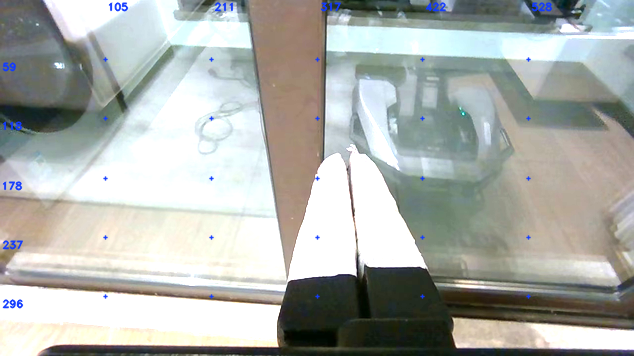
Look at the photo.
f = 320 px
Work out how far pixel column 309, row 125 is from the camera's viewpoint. It's 25.2 centimeters away.
